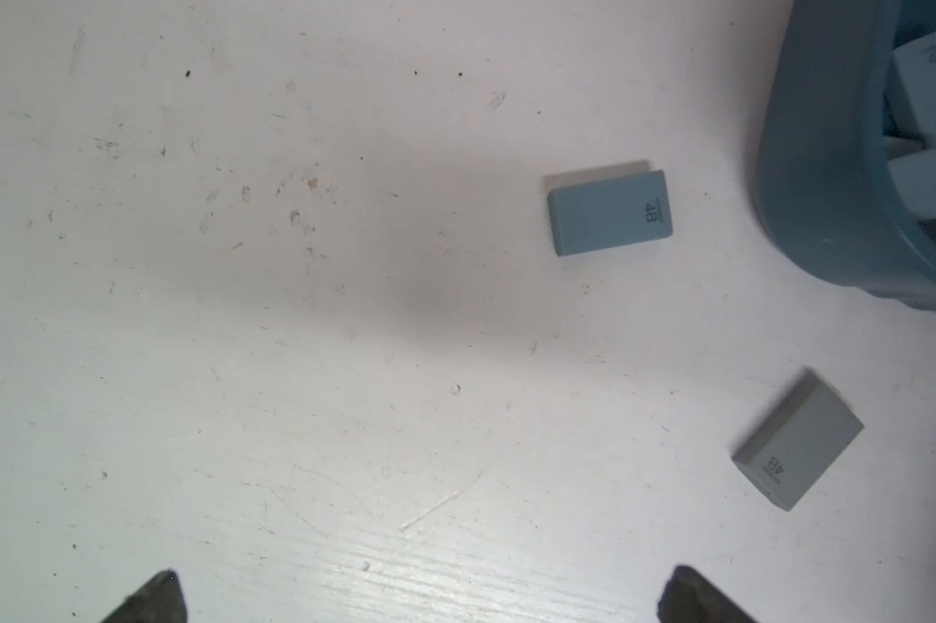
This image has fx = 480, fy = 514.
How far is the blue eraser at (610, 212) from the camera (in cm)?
18.4
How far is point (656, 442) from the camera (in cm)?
19.7
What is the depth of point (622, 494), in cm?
19.7
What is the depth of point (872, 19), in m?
0.137
